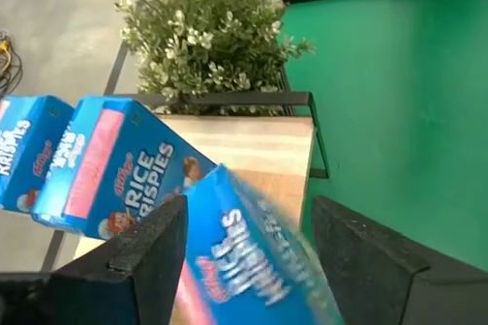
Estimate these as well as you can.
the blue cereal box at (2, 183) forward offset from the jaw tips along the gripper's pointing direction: 6 cm
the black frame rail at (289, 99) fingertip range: 14 cm
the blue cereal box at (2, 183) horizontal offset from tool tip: 13 cm to the left
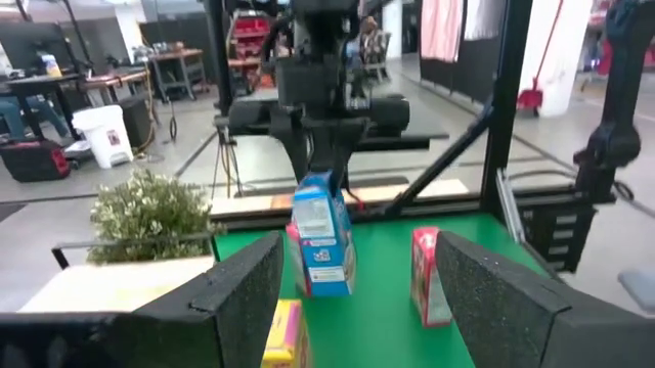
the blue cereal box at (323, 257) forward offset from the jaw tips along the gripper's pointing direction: 20 cm
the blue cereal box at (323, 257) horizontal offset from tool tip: 2 cm to the left
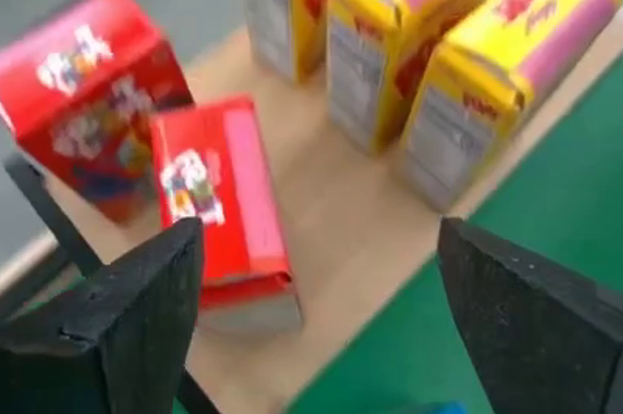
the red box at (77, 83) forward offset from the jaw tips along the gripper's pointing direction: 10 cm
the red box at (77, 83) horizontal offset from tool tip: 9 cm to the left
